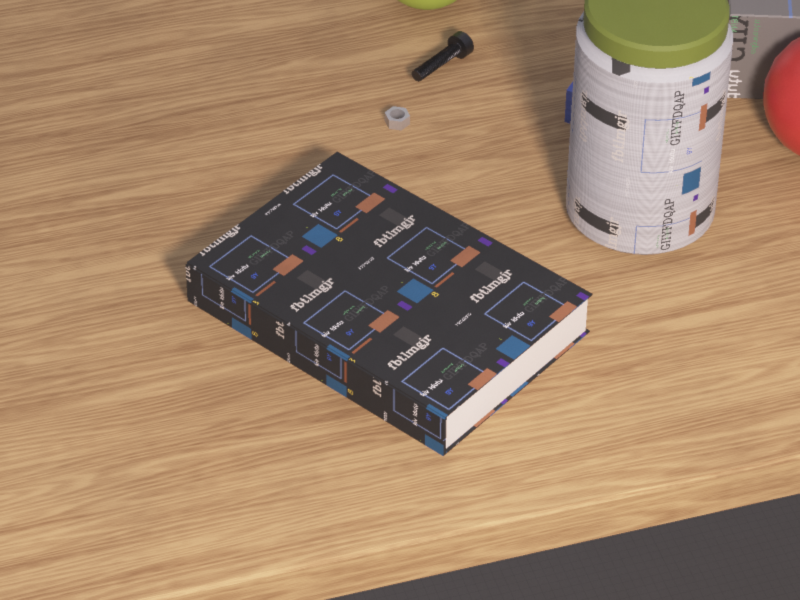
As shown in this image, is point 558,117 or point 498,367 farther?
point 558,117

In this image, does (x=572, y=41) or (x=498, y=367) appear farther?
(x=572, y=41)

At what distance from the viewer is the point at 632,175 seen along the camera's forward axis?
161.0cm

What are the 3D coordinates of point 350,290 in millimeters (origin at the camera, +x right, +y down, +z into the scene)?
(-26, -5, 1591)

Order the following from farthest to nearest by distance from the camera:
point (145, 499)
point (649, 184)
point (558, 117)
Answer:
point (558, 117), point (649, 184), point (145, 499)

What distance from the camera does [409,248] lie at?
5.301ft

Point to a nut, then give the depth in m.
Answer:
(397, 114), 1.739 m

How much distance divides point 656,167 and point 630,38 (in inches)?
3.17

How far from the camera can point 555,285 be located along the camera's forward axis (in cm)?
159.5

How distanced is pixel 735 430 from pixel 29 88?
479mm

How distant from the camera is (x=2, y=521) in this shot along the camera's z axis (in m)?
1.503

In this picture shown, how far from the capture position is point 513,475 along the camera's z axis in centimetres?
153.0

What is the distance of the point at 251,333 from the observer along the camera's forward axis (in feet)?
5.246

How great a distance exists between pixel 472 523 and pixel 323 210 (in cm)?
22.2

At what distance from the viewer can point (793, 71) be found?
1.677m

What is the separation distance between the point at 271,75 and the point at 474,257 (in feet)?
0.736

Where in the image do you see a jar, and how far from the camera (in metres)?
(648, 121), 1.584 metres

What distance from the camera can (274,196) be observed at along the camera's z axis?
1.689 meters

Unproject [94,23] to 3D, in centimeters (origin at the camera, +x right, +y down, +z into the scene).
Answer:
(-18.3, -16.6, 180.4)
